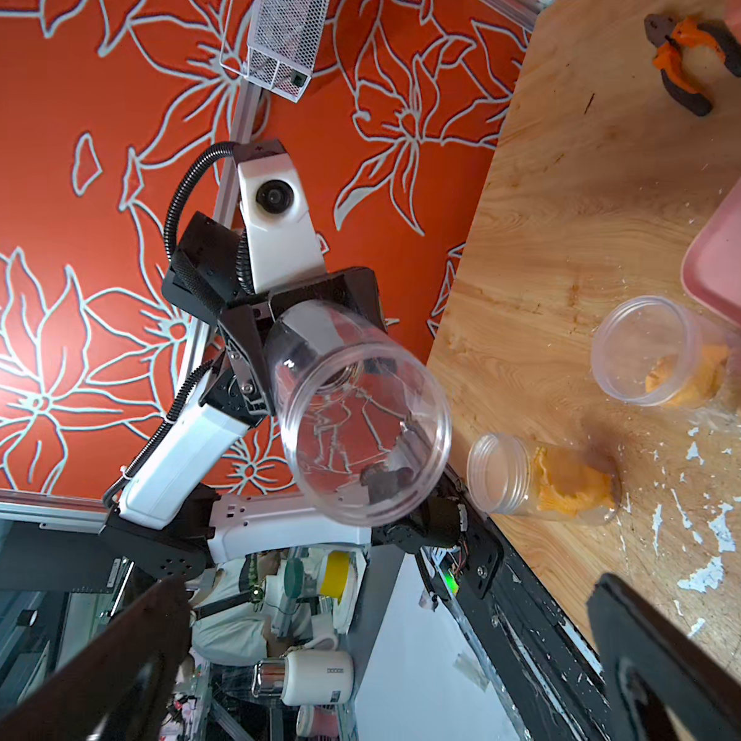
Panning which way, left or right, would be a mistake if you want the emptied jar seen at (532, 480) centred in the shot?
left
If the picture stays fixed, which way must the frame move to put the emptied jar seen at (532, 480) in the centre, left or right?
right
